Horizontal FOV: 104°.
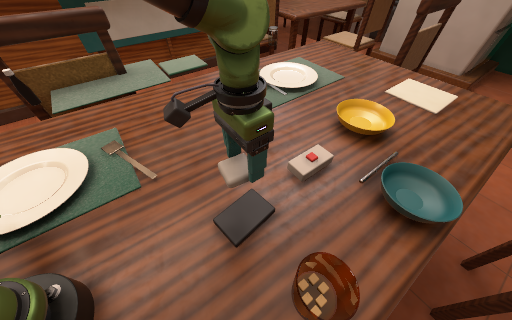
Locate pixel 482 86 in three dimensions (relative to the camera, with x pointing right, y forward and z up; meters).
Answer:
(2.750, 2.454, 0.892)

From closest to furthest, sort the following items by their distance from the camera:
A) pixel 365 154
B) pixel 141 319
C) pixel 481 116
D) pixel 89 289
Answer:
pixel 141 319 → pixel 89 289 → pixel 365 154 → pixel 481 116

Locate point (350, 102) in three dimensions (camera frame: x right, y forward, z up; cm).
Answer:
(33.9, 72.6, 20.7)

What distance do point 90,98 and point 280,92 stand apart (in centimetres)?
75.6

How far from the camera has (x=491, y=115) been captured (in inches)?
28.90

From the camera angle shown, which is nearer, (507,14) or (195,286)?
(195,286)

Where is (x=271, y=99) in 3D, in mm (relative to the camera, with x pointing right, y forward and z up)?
(61, 796, 238)

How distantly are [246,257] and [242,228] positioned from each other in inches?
2.19

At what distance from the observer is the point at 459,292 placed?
1008mm

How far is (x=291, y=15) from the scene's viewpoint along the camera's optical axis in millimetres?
1932

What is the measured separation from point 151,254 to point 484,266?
1.640 meters

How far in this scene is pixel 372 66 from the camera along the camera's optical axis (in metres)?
1.023

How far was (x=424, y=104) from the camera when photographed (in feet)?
2.522

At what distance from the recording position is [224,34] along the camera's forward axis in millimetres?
194

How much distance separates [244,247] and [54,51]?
8.594 ft

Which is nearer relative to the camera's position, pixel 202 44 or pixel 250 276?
pixel 250 276

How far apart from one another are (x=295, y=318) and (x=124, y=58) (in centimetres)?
276.2

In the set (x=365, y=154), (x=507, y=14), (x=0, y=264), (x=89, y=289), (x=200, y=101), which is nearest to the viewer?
(x=200, y=101)

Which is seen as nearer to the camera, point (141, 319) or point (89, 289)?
point (141, 319)

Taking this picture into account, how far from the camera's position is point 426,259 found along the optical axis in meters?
0.407

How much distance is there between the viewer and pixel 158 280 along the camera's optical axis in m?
0.375

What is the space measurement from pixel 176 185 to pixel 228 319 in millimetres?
315

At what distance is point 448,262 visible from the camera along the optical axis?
1.102 metres
